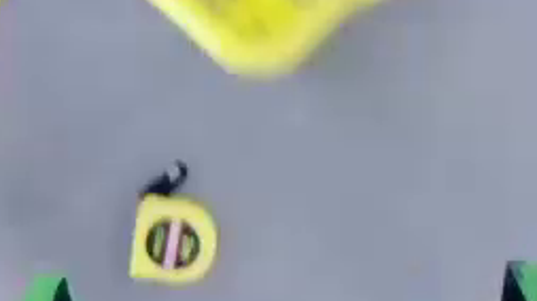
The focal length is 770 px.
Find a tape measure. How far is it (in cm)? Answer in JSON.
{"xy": [172, 238], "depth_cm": 55.7}
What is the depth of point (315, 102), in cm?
54.9
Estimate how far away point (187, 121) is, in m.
0.564
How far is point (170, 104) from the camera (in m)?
0.565
